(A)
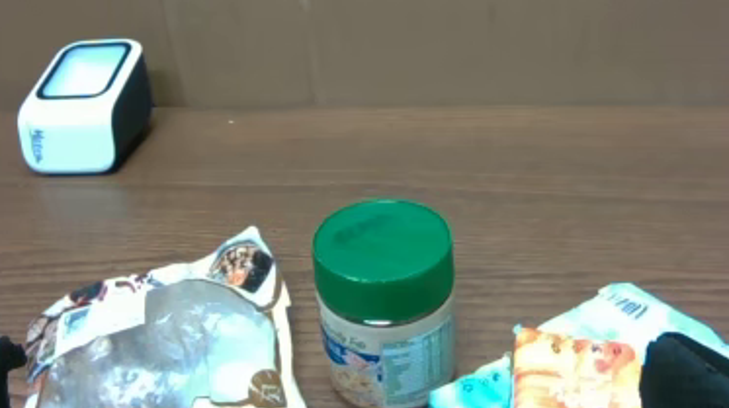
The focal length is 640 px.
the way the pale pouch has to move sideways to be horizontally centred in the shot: right.
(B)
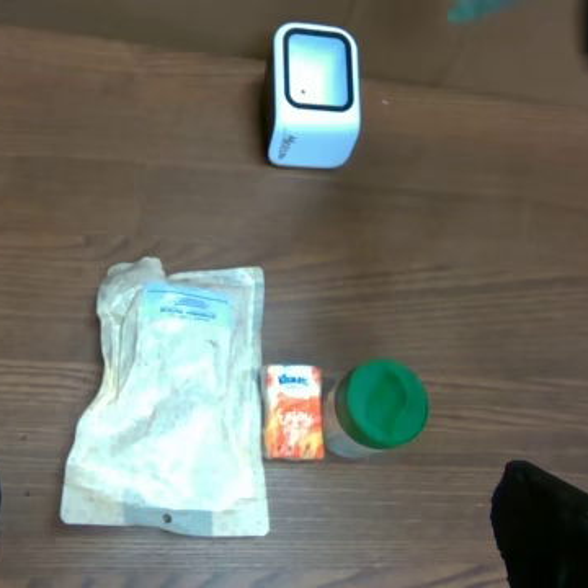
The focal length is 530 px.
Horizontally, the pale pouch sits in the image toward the left.
